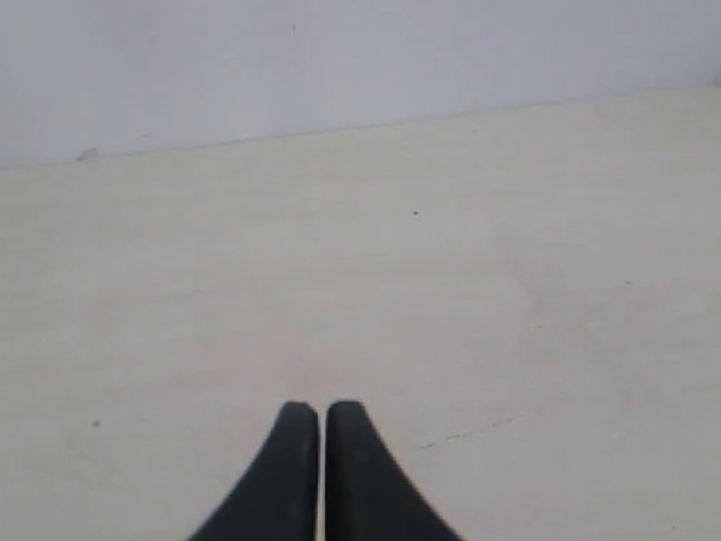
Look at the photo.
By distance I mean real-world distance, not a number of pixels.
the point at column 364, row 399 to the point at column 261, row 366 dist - 0.066 metres.
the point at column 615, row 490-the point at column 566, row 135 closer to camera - The point at column 615, row 490.
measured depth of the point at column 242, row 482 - 0.089 metres.
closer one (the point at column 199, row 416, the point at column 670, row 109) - The point at column 199, row 416.
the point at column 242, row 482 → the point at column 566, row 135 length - 0.585 metres.
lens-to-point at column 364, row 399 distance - 0.376 metres.
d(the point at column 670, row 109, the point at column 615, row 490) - 0.437 metres.
